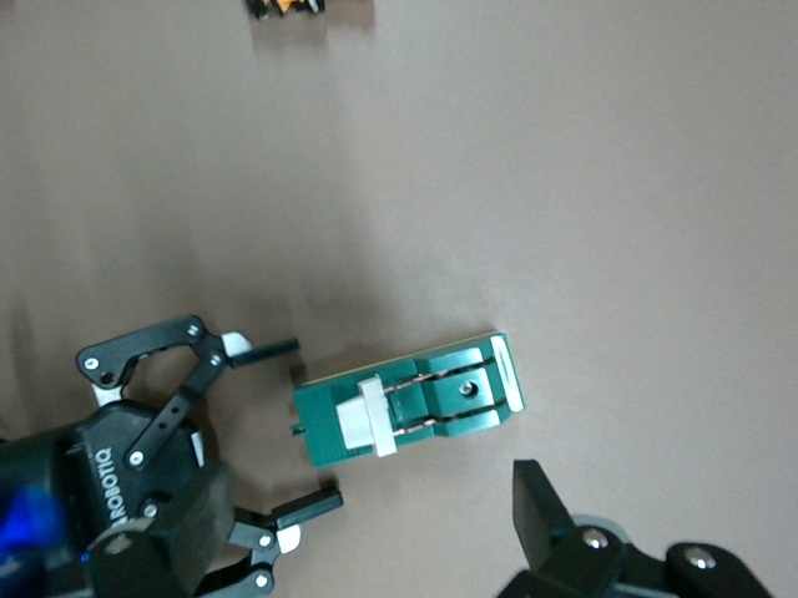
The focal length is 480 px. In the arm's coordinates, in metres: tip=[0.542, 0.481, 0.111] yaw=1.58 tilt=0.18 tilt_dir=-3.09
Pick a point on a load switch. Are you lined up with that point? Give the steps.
Load switch: at (405, 404)
Spot straight below the gripper: (380, 430)
Offset right in the picture ≈ 0.012 m
Offset up in the picture ≈ 0.011 m
Picture right, in the arm's axes = (cos(yaw), sin(yaw)) = (cos(1.58), sin(1.58)) = (-0.009, 1.000)
Picture up, in the arm's axes = (-sin(yaw), cos(yaw)) = (-1.000, -0.009)
Move = offset right × picture right + offset up × picture up = 0.012 × (-0.009, 1.000) + 0.011 × (-1.000, -0.009) = (-0.011, 0.012) m
New position = tip + move = (0.542, 0.481) + (-0.011, 0.012) = (0.531, 0.493) m
Length of the move = √((-0.011)² + 0.012²) = 0.016 m
Lined up (within 0.02 m)? 0.016 < 0.02, so yes
